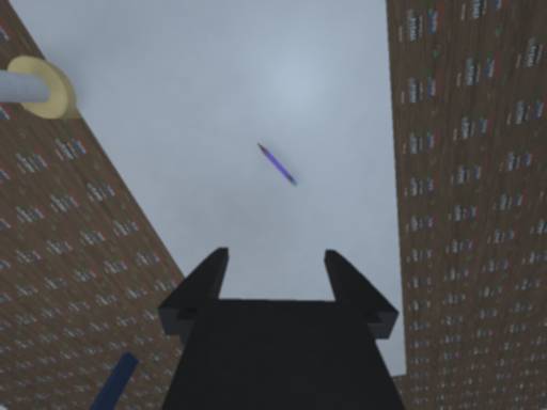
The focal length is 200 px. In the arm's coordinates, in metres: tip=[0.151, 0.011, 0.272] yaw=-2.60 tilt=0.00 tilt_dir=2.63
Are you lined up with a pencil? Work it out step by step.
Pencil: pixel (278, 166)
Where the gripper would land: (274, 168)
Offset right in the image ~ 0.007 m
Offset up in the image ~ 0.008 m
Image right, in the arm's axes = (cos(yaw), sin(yaw)) = (cos(-2.60), sin(-2.60)) = (-0.857, -0.516)
Image up, in the arm's axes = (-sin(yaw), cos(yaw)) = (0.516, -0.857)
Move = offset right * image right + offset up * image up = 0.007 * (-0.857, -0.516) + 0.008 * (0.516, -0.857) = (-0.002, -0.010) m
New position = tip + move = (0.151, 0.011) + (-0.002, -0.010) = (0.149, 0.001) m
Length of the move = sqrt((-0.002)**2 + (-0.010)**2) = 0.010 m
Lined up (within 0.02 m)? 0.010 < 0.02, so yes
